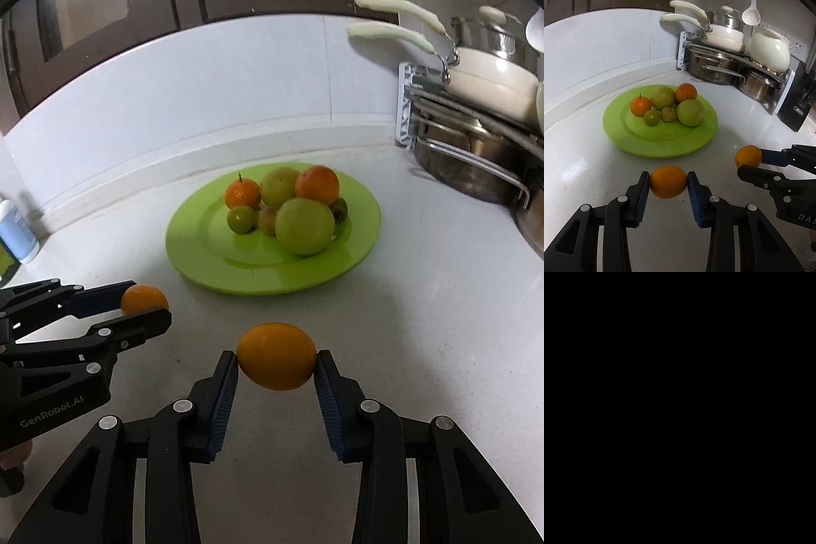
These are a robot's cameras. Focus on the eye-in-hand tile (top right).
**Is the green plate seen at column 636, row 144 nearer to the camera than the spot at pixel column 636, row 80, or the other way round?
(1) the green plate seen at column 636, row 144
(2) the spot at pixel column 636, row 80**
(1) the green plate seen at column 636, row 144

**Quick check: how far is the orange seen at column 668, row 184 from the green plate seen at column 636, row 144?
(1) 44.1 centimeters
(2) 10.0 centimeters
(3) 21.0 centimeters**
(2) 10.0 centimeters

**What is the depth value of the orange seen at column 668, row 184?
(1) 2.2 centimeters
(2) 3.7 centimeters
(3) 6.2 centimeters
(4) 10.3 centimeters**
(4) 10.3 centimeters

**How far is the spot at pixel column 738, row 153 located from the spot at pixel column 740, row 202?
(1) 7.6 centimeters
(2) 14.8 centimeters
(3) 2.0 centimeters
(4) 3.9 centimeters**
(1) 7.6 centimeters

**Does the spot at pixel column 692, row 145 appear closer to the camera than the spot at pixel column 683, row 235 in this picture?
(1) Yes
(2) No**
(2) No

